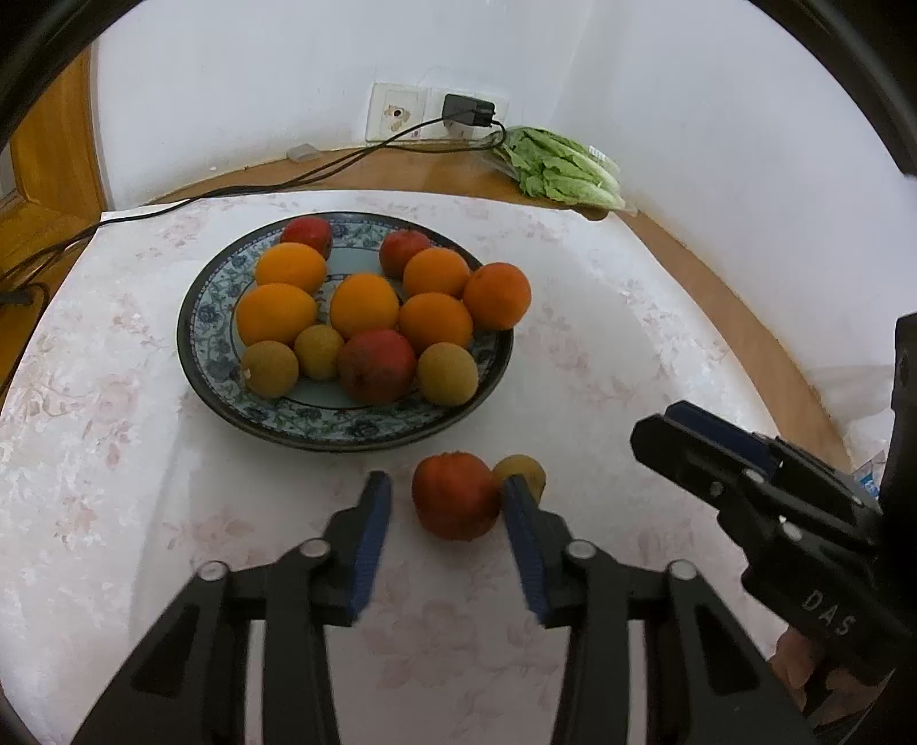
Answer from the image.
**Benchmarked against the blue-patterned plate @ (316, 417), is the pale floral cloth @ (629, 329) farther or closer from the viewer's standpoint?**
farther

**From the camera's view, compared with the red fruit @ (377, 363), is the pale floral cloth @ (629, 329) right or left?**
right

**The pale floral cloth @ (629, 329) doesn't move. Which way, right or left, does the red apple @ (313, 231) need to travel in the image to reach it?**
right

